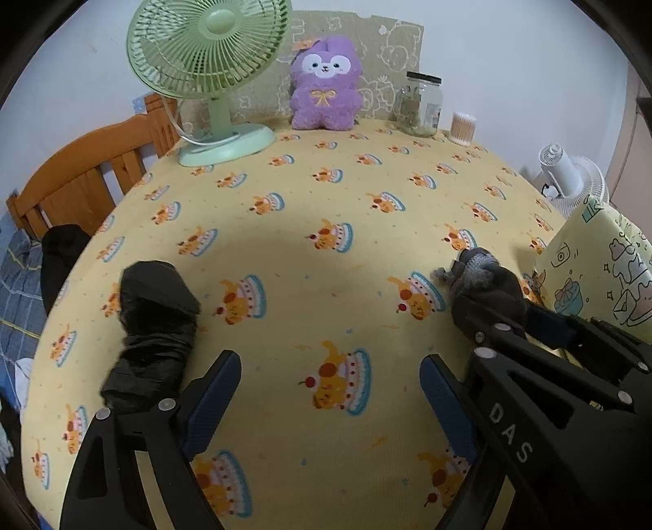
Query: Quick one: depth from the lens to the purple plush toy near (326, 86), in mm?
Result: 352 mm
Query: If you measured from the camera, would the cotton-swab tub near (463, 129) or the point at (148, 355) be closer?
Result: the point at (148, 355)
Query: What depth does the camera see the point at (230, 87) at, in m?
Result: 0.24 m
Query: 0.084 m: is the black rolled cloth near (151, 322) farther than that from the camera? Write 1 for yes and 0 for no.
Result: 1
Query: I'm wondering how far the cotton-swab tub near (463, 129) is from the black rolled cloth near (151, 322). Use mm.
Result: 608 mm
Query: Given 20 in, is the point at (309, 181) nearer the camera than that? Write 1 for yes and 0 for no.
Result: 1
